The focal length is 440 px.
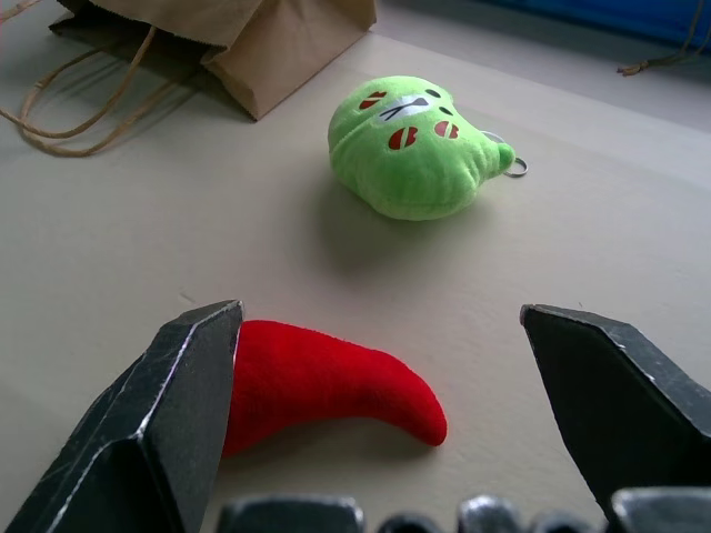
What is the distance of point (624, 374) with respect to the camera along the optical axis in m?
0.07

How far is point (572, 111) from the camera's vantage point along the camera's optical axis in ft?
0.94

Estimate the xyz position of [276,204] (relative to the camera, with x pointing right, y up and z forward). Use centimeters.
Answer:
(-4.0, 3.3, 23.6)

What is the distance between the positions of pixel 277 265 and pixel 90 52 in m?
0.25

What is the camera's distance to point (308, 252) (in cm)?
21.7

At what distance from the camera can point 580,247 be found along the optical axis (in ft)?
0.71

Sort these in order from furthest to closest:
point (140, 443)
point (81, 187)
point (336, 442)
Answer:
1. point (81, 187)
2. point (336, 442)
3. point (140, 443)

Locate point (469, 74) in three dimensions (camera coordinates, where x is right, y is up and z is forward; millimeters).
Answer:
(84, 136, 311)

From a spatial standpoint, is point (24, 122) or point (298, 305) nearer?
point (298, 305)

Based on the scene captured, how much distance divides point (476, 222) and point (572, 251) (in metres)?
0.05

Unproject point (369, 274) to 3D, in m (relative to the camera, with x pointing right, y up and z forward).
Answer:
(0.009, -0.004, 0.209)

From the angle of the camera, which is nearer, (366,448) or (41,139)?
(366,448)

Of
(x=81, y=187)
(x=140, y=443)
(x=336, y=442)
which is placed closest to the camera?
(x=140, y=443)

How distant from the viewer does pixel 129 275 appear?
209 millimetres

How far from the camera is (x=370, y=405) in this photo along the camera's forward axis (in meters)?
0.16

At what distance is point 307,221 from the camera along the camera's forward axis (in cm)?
22.9

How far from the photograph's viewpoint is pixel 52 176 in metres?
0.25

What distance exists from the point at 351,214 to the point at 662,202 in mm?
170

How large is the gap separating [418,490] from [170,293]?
135 millimetres

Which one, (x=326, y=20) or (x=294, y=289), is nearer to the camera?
(x=294, y=289)

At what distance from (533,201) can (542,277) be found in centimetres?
4.9

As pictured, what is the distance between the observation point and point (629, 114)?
11.27 inches

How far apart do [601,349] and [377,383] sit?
9.5 centimetres
